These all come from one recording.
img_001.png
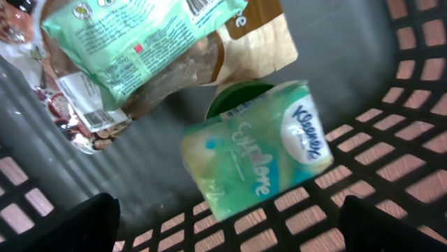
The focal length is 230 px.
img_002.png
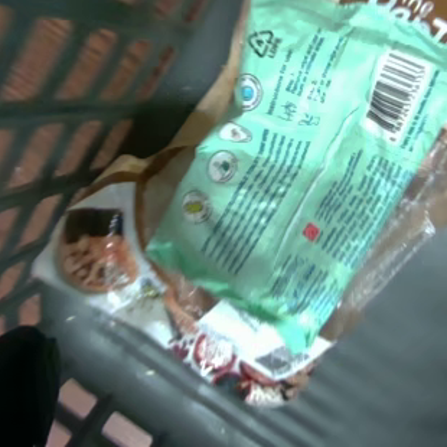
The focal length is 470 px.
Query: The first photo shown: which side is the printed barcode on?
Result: left
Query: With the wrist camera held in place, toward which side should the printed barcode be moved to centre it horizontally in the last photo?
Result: left
